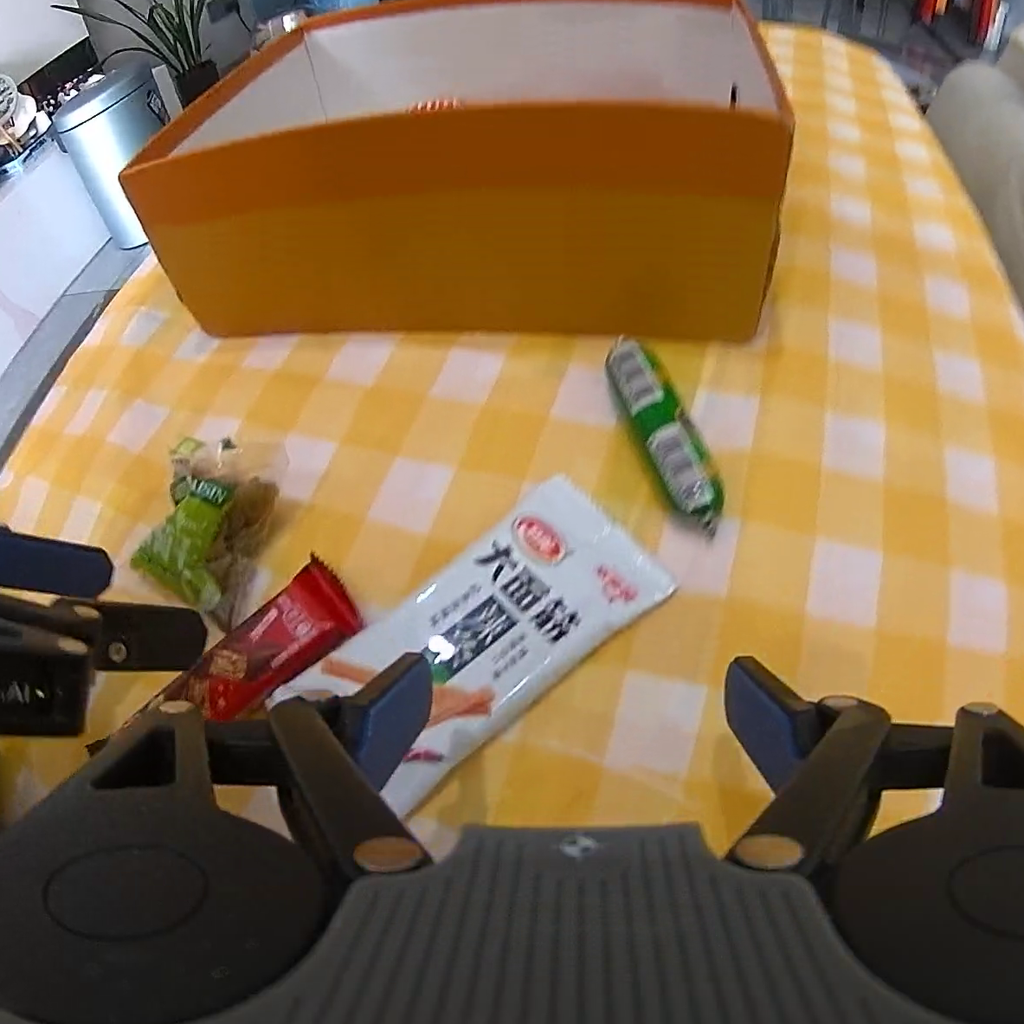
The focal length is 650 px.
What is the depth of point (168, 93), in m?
1.203
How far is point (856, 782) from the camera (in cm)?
7.0
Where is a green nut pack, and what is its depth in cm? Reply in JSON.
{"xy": [199, 534], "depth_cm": 21.2}
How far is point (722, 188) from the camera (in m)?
0.216
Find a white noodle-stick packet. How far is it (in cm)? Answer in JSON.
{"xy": [512, 614], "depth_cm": 21.4}
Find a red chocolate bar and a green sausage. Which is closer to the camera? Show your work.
Red chocolate bar: pixel (279, 639), depth ≈ 20.7 cm
Green sausage: pixel (662, 430), depth ≈ 23.6 cm
Compare the depths: 20.7 < 23.6
Closer: red chocolate bar
